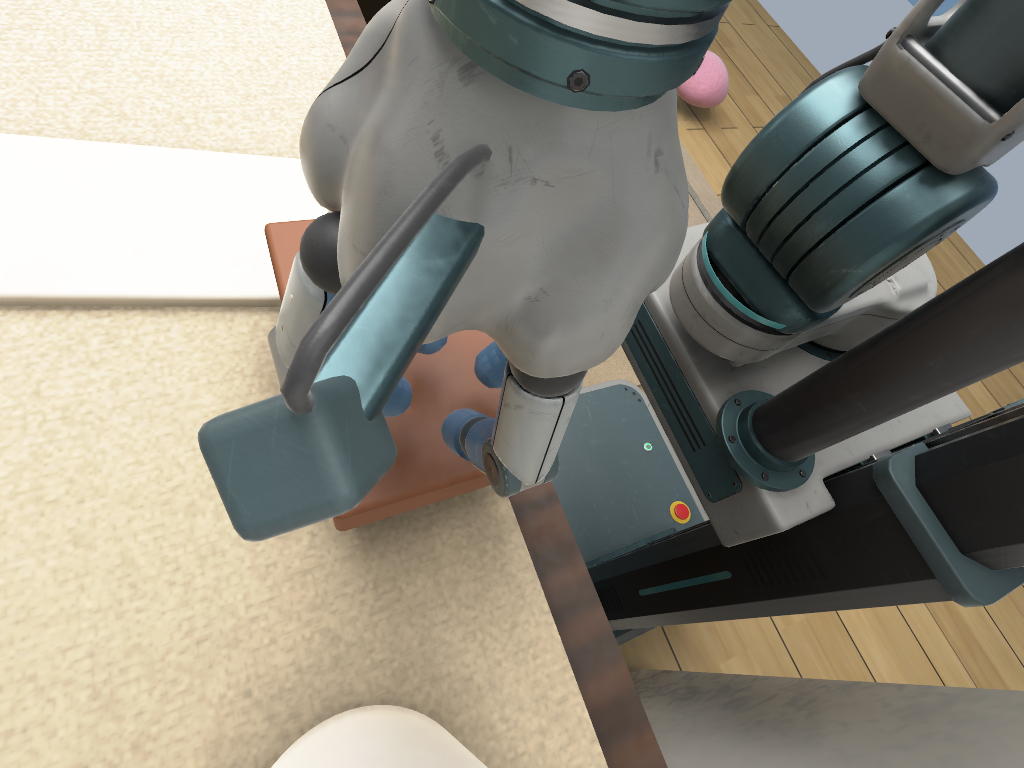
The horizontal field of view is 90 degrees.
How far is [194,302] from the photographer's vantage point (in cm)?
34.4

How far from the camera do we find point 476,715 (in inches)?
11.11

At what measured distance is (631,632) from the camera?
953 millimetres

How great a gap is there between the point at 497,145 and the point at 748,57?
332.4cm

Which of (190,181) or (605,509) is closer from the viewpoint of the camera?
(190,181)

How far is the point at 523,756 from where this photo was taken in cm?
27.9

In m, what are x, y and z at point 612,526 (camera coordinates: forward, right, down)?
(1.038, 0.204, 0.289)

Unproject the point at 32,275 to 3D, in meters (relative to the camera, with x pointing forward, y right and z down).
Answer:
(0.318, -0.298, -0.067)

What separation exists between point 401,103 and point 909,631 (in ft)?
6.046

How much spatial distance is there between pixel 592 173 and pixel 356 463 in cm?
7.3

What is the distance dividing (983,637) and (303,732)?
193.2 cm

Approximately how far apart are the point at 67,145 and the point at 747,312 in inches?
19.74

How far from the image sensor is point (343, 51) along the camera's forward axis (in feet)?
1.664

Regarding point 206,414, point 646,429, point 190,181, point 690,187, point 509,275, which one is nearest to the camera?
point 509,275

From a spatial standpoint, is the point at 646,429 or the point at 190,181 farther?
the point at 646,429

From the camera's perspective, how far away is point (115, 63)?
1.398ft

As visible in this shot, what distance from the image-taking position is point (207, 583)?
0.278m

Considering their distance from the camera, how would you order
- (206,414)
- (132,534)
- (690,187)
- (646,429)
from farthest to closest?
(690,187) → (646,429) → (206,414) → (132,534)

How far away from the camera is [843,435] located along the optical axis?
0.358 m

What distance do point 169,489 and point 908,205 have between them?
0.437m

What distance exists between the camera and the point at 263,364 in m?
0.342

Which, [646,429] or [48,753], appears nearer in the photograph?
[48,753]

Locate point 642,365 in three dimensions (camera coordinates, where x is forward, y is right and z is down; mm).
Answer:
(515, 131, -19)
